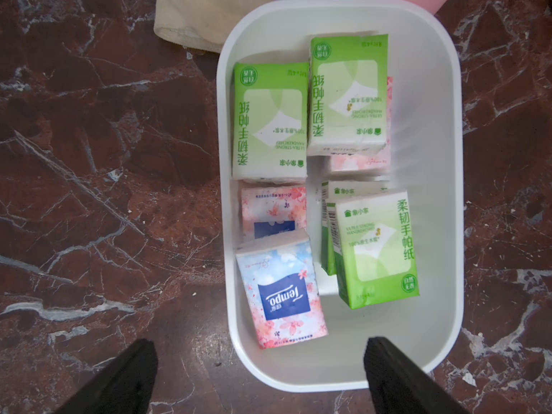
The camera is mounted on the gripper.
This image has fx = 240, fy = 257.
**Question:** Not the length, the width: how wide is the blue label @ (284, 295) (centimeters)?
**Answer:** 3.2 cm

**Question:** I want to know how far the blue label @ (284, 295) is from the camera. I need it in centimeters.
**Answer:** 17.0 cm

